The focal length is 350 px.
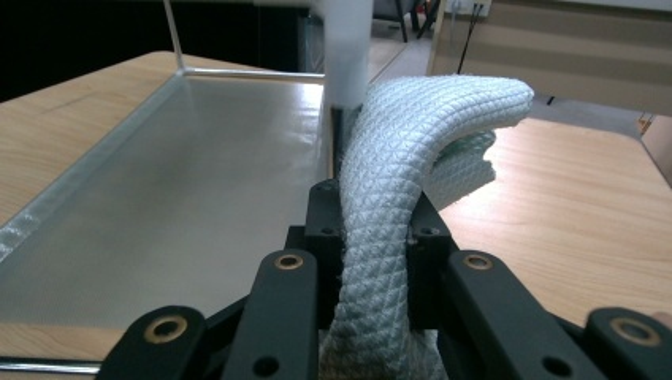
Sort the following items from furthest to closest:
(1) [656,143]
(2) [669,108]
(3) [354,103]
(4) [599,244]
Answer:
(1) [656,143]
(2) [669,108]
(4) [599,244]
(3) [354,103]

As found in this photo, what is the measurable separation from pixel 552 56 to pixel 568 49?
5.4 centimetres

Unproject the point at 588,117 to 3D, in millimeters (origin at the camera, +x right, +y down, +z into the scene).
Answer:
(1496, -423, 2015)

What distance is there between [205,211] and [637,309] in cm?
34.2

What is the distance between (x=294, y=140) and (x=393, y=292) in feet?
1.13

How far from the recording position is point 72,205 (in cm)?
30.5

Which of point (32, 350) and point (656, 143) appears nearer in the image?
point (32, 350)

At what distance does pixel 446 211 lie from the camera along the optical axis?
31.9 centimetres

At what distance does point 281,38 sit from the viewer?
1528 mm

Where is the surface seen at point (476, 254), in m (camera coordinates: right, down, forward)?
(0.031, 0.014, 0.075)

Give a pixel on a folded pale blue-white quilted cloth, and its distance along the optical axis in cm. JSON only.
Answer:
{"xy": [412, 151], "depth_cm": 8.9}

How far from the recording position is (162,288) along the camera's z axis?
0.790ft

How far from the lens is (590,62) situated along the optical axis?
1309 mm

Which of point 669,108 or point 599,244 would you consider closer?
point 599,244

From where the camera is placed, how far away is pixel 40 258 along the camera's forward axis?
10.10 inches

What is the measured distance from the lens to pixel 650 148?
1.73m

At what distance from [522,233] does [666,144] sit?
194.6 centimetres

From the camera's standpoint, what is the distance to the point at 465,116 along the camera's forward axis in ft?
0.32
